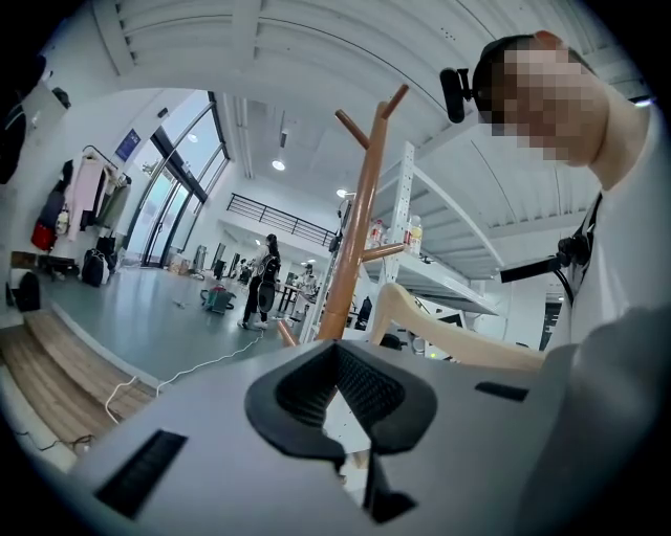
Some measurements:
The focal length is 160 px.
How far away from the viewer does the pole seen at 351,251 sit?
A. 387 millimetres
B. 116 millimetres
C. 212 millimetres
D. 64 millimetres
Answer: C. 212 millimetres
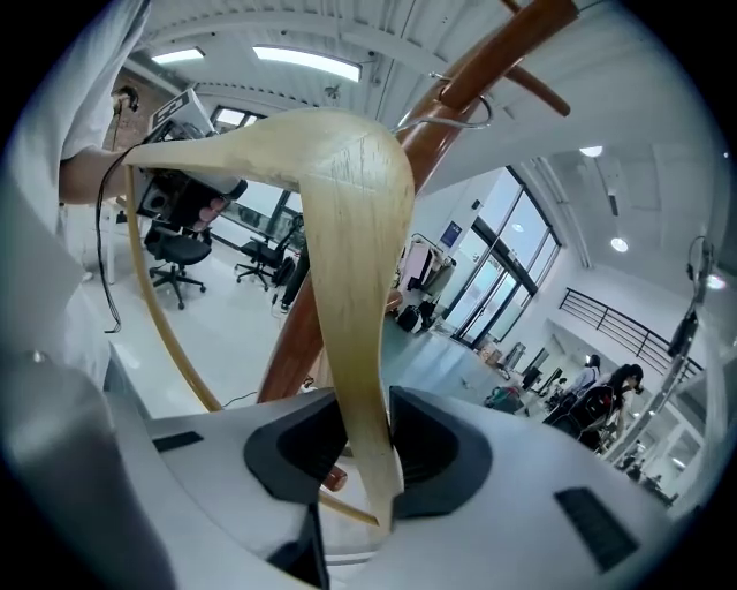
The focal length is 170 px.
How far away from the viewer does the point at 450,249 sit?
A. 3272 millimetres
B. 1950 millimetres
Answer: A. 3272 millimetres
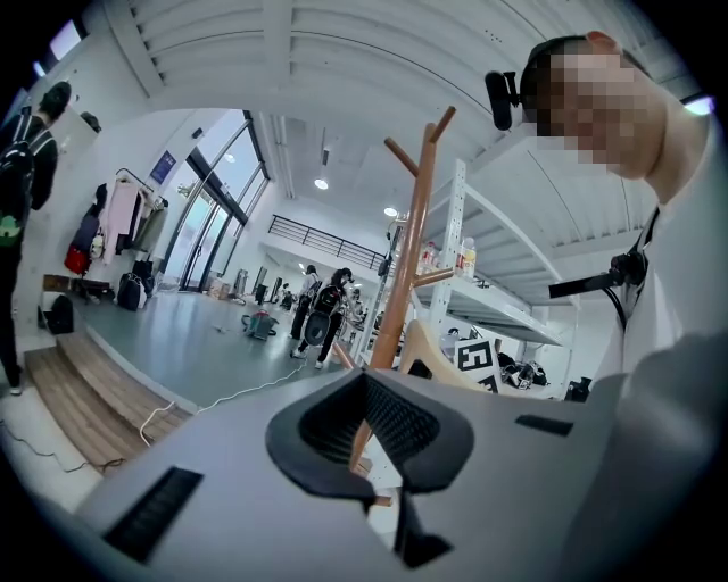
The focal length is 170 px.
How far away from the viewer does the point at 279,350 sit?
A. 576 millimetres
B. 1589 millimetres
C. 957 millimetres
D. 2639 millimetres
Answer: D. 2639 millimetres
